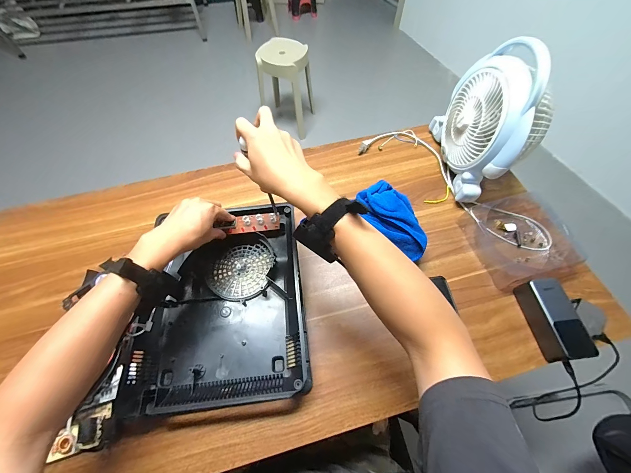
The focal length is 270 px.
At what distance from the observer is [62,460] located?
0.394 metres

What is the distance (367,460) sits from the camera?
1.742 feet

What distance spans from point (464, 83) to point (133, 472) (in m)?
0.924

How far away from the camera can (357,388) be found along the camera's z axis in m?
0.434

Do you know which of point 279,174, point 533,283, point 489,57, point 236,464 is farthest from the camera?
point 489,57

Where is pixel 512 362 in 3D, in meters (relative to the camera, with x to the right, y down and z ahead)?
(0.327, 0.209, 0.445)

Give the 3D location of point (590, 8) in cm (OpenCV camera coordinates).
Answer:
(142.4, -118.0, 139.1)

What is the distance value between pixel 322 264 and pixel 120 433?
415 mm

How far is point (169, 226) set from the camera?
401mm

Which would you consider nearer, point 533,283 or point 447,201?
point 533,283

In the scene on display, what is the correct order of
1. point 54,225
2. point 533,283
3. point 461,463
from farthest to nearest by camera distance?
1. point 54,225
2. point 533,283
3. point 461,463

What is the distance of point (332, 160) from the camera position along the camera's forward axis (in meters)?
0.673

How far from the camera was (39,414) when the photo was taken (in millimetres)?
265

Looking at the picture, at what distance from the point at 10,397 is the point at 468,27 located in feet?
9.201

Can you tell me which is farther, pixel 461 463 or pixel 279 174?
pixel 279 174

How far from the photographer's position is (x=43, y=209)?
0.603 m

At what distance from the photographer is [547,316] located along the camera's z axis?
17.38 inches

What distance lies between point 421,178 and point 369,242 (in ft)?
1.360

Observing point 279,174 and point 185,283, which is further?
point 185,283

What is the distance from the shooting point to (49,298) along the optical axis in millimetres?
532

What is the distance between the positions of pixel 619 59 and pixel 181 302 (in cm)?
215.9

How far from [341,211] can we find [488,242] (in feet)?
1.340

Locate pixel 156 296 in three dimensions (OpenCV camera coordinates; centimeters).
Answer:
(-27.7, 10.4, 47.0)
